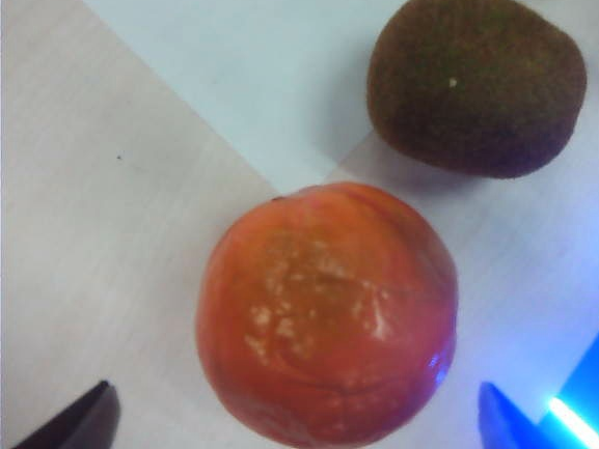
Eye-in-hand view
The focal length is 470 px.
Which horizontal direction does the orange-red fruit at pixel column 328, row 303 take toward the kiwi at pixel column 475, row 83 in this image, right or left?
A. right
B. left
A

The orange-red fruit at pixel column 328, row 303 is the goal: which vertical direction on screen gets the kiwi at pixel column 475, row 83 there?
A. down
B. up
A

